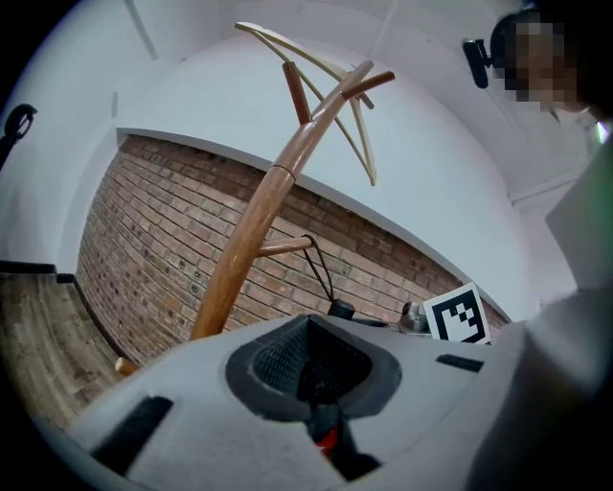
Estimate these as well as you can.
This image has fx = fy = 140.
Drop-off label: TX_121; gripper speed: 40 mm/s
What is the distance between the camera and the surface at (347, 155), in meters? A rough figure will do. about 0.49 m
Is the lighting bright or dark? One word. Bright
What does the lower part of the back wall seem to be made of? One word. Brick
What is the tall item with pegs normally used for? Hanging coats and clothes
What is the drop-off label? The drop-off label is TX_121.
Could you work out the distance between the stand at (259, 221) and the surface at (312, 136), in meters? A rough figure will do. about 0.12 m
